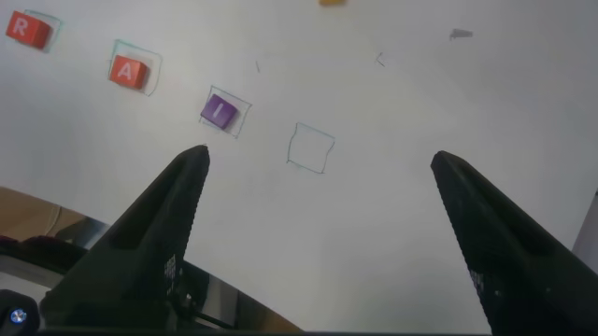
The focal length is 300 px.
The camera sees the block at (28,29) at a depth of 34 centimetres.
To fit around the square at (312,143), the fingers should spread 5 centimetres.
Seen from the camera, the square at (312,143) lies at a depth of 37 centimetres.
